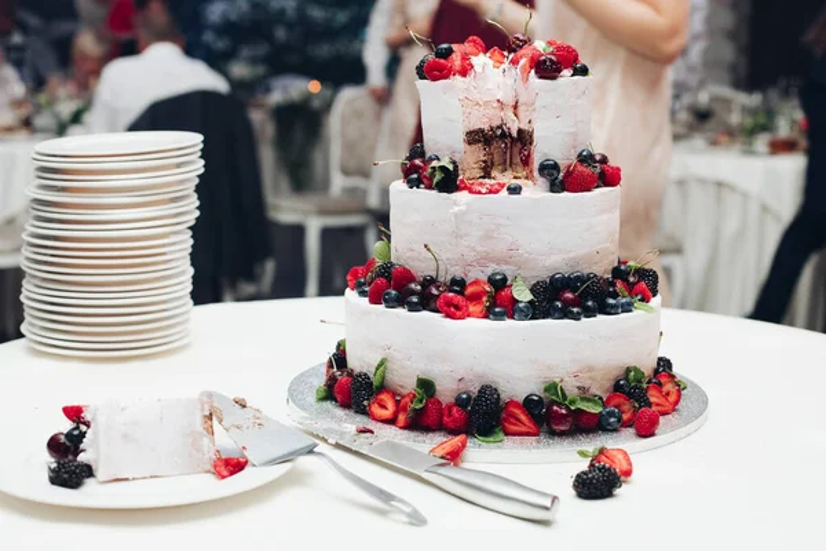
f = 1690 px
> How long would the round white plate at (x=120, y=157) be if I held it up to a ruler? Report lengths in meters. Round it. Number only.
0.2
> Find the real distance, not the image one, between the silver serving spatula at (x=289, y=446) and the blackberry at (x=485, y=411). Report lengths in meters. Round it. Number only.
0.2
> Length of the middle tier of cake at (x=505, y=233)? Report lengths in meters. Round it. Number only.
0.2
